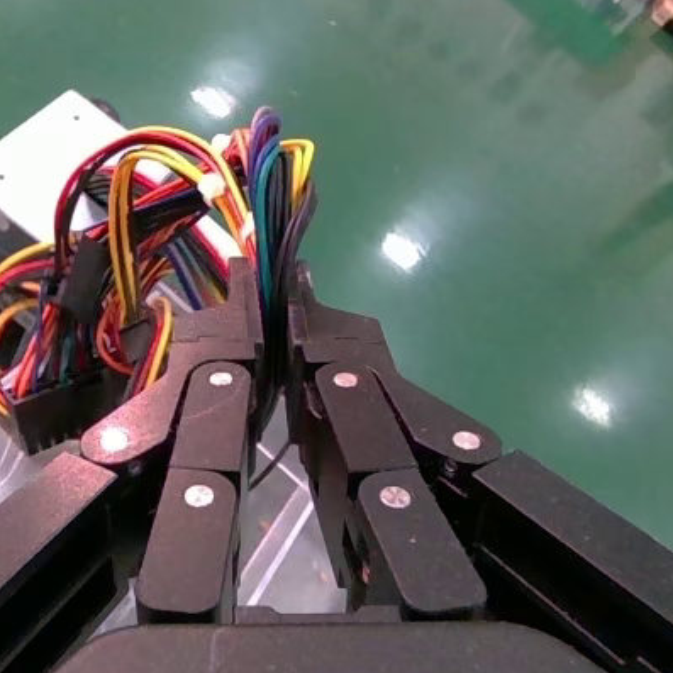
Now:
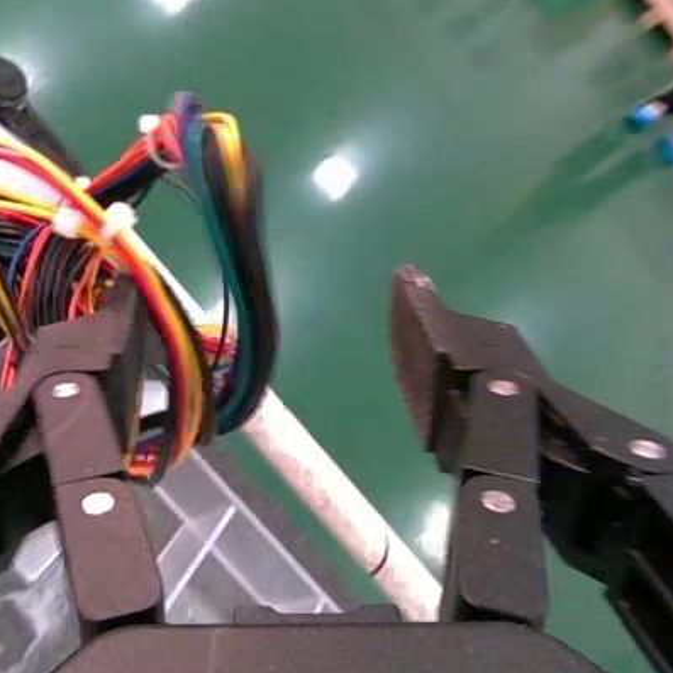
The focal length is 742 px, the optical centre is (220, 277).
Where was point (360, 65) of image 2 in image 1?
[410, 134]
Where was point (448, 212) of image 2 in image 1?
[523, 261]
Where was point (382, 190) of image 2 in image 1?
[454, 252]
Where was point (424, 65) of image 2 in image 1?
[474, 125]
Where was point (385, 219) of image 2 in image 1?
[460, 274]
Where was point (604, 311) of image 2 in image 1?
out of view
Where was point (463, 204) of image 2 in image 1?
[537, 251]
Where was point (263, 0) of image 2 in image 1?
[308, 89]
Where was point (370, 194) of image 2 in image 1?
[443, 257]
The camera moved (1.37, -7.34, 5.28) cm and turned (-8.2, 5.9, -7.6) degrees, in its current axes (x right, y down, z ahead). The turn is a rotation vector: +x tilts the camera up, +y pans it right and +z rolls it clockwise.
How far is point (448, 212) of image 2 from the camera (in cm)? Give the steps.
Match in image 1: (523, 261)
Lens distortion: small
Corrected for the turn = (523, 261) rotated by (8.2, -5.9, 7.6) degrees = (446, 191)
Shift in y = 191 - 212 = -21 px
Pixels from centre = 191 - 277 = -86 px
Depth = (focal length * move down - pixels from centre * move ahead) / shift = (742 * (-7.34) - (-86) * 5.28) / (-21) = (-5446.28 - (-454.08)) / (-21) = -4992.2 / (-21) = 237.7 cm
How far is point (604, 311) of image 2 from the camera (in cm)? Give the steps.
Match in image 1: out of view, so can't triangulate
Depth by eye ~ 273.4 cm
